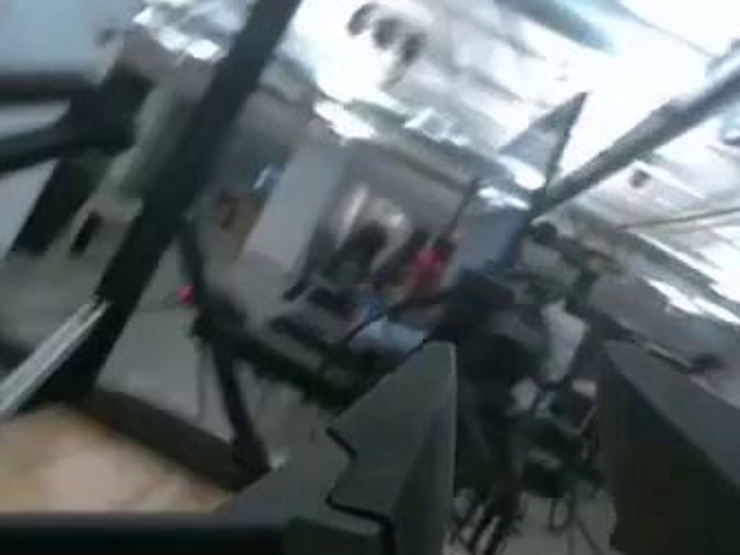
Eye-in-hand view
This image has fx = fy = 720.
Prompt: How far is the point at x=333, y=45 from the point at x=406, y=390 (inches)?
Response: Close to 165.2 in.

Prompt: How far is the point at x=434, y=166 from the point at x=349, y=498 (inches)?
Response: Close to 155.0 in.

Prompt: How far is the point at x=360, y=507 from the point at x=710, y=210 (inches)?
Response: Close to 170.6 in.

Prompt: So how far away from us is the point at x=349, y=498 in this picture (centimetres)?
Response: Depth: 6.3 cm.

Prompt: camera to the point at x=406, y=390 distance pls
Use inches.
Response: 3.4 in from the camera.

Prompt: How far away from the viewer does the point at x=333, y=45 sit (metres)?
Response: Maybe 4.062 m.

